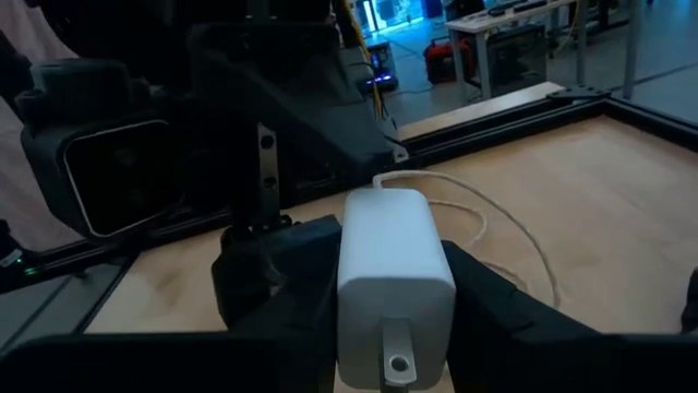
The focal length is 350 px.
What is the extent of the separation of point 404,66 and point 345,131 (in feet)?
14.160

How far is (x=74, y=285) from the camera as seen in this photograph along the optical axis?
2309 mm

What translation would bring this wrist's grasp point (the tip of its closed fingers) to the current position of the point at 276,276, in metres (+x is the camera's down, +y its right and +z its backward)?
(0.015, -0.043, -0.040)

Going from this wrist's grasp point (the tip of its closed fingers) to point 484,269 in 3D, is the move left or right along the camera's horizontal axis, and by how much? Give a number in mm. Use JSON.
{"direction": "right", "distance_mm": 21}

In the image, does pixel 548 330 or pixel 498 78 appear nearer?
pixel 548 330

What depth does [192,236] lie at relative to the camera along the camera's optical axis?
542mm

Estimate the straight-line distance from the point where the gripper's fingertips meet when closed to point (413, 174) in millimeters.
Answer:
390

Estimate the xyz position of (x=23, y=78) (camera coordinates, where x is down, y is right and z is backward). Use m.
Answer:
(-0.144, -0.396, -0.421)

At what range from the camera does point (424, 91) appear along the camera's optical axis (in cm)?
346.9

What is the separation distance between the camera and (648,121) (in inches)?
16.79

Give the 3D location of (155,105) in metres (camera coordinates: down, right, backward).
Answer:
(-0.039, -0.084, -0.149)

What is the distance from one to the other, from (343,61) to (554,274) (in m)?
0.264

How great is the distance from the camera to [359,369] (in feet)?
0.248

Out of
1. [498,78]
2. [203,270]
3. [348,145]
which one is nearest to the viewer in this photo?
[348,145]

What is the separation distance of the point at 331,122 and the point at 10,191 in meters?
2.704

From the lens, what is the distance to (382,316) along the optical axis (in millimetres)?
70

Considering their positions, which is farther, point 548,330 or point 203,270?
point 203,270

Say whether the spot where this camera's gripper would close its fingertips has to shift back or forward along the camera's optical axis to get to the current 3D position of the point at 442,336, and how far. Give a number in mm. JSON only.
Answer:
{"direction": "back", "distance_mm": 37}

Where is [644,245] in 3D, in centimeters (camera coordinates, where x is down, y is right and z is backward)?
(4.0, 24.6, -29.5)

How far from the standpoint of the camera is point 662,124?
16.12 inches

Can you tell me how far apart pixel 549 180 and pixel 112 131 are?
0.419 m

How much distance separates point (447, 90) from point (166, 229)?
125.37 inches

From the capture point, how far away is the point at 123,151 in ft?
0.458

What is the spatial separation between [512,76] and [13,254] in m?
3.124

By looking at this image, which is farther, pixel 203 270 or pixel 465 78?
pixel 465 78

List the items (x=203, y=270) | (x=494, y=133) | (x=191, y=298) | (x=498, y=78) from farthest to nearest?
(x=498, y=78), (x=494, y=133), (x=203, y=270), (x=191, y=298)

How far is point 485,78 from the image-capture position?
8.149 feet
